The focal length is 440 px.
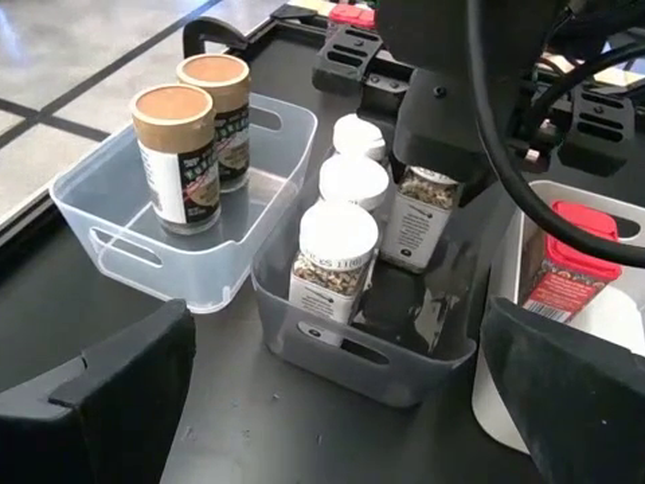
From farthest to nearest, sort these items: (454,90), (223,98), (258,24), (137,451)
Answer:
(258,24) > (223,98) > (454,90) > (137,451)

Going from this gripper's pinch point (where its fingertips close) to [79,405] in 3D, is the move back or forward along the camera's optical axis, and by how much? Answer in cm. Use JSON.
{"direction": "back", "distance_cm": 5.3}

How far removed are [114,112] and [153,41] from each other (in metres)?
0.769

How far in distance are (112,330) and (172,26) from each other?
9.017ft

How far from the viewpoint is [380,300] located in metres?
0.358

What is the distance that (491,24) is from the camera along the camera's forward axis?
0.148 metres

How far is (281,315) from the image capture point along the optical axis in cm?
27.0

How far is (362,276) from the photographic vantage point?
10.19 inches

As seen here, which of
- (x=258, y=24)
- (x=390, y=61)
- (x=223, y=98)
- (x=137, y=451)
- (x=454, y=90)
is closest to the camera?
(x=137, y=451)

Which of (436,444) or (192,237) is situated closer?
(436,444)

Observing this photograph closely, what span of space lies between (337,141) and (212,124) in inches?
3.86

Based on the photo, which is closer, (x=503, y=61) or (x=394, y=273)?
(x=503, y=61)

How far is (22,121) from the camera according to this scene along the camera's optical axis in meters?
1.775

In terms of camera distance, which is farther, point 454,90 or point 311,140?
point 311,140

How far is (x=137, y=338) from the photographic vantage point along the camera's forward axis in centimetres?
7.9

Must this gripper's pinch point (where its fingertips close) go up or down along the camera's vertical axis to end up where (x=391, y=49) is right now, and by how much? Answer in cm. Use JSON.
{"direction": "up", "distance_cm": 9.4}

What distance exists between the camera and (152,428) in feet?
0.256

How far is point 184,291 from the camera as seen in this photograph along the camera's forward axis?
305 millimetres

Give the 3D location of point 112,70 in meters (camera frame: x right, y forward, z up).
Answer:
(-1.070, 2.144, 0.870)

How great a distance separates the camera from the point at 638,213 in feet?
1.151

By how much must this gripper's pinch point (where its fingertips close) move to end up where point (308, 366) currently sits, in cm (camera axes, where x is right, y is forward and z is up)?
(-1.4, 19.4, -6.7)

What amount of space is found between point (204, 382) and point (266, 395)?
0.044m

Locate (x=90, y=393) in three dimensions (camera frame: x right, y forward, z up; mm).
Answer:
(-33, 59, -21)

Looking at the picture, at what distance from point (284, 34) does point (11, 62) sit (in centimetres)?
215.4

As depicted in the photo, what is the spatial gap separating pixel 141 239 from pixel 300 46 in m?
0.513

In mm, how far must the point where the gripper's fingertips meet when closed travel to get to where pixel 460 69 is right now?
111

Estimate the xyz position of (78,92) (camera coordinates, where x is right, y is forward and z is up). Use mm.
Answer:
(-1153, 1983, 707)
